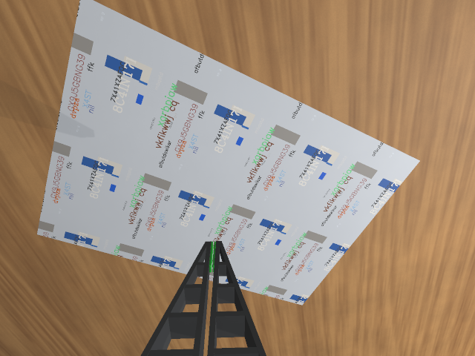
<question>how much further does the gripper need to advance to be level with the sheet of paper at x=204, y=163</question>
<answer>8.6 cm ahead.</answer>
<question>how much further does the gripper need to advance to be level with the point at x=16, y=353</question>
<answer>9.2 cm ahead.</answer>
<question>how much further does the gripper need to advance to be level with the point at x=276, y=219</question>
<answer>9.3 cm ahead.</answer>
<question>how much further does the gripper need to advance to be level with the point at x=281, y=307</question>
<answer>10.2 cm ahead.</answer>
